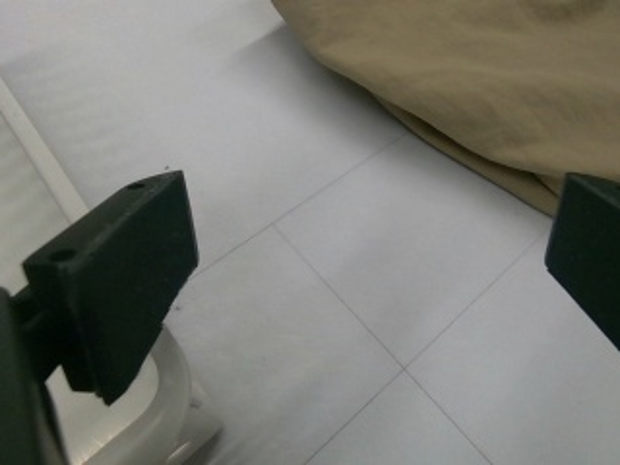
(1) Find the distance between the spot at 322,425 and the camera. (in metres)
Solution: Looks like 0.162 m.
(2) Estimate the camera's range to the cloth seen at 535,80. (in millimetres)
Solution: Looks like 192 mm.
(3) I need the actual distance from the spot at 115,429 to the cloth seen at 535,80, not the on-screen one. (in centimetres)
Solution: It's about 23.5 cm.
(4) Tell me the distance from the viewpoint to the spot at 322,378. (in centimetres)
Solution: Looks like 17.1 cm.
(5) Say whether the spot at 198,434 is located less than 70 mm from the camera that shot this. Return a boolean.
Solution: false
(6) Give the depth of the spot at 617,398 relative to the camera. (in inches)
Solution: I'd estimate 6.4 in.
